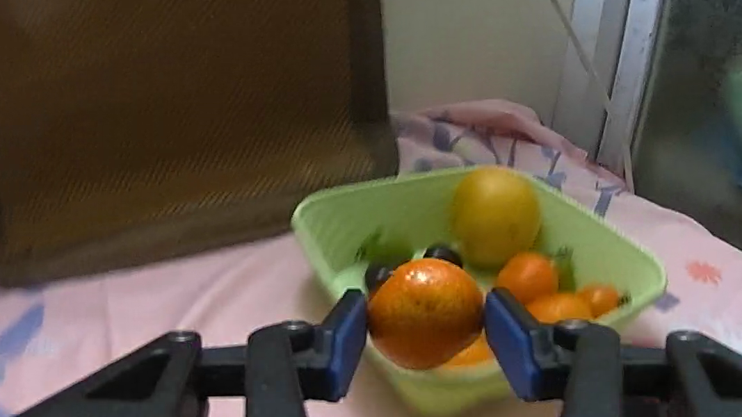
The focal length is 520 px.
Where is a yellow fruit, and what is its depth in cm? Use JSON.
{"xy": [494, 215], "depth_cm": 31.1}
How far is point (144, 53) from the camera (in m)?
0.33
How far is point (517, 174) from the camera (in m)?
0.33
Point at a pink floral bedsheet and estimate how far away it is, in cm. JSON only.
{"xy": [108, 329], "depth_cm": 24.8}
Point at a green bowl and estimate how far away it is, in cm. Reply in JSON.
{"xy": [630, 259], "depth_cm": 28.7}
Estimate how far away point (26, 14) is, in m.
0.26
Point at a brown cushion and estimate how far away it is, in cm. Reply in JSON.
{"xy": [157, 23], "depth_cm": 32.2}
